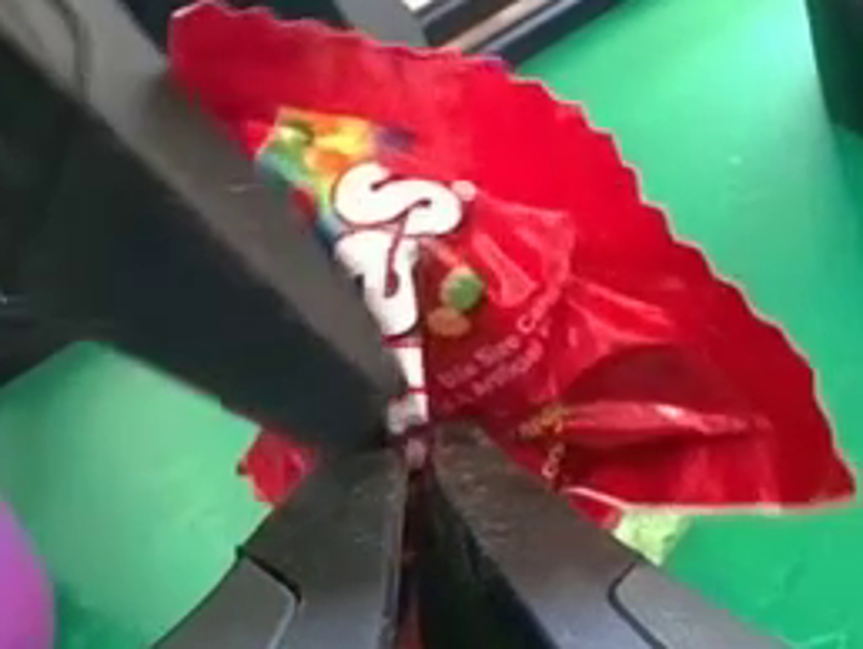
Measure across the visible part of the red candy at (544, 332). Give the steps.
Physical size ~ 6.8 cm
Endpoints: (265, 15), (698, 507)
Apparent size = sqrt((698 - 265)**2 + (507 - 15)**2) = 655 px
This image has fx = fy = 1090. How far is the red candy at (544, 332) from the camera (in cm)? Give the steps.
Distance = focal length * physical size / apparent size = 1090 * 6.8 / 655 = 11.3 cm
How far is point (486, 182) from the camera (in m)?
0.11
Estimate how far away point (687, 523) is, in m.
0.40
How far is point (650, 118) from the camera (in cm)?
54.0
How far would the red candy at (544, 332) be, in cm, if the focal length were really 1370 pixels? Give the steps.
Distance = focal length * physical size / apparent size = 1370 * 6.8 / 655 = 14.2 cm
